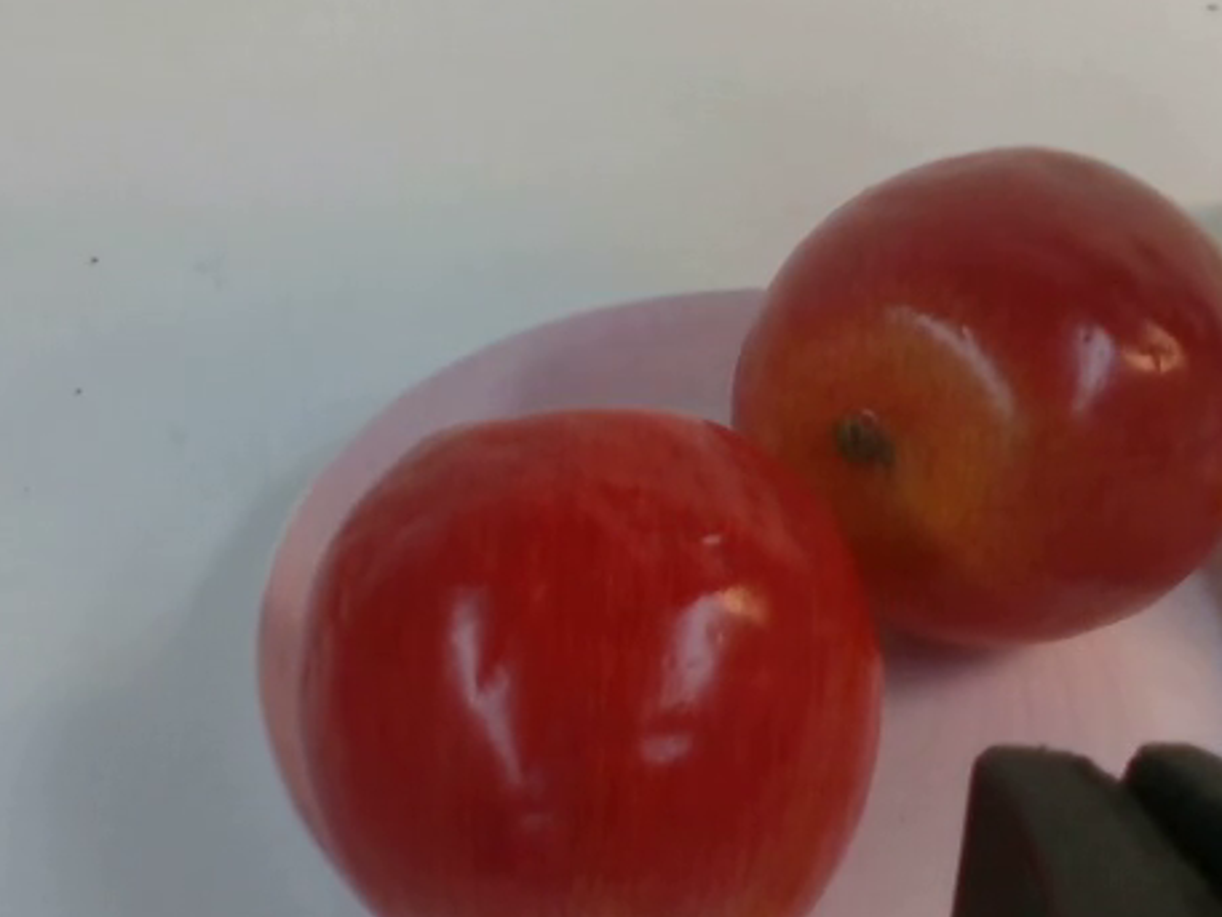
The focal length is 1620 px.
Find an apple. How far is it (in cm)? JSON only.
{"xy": [594, 664], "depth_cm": 19.1}
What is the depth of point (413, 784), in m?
0.199
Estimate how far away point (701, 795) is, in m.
0.193
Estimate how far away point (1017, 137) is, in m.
0.419
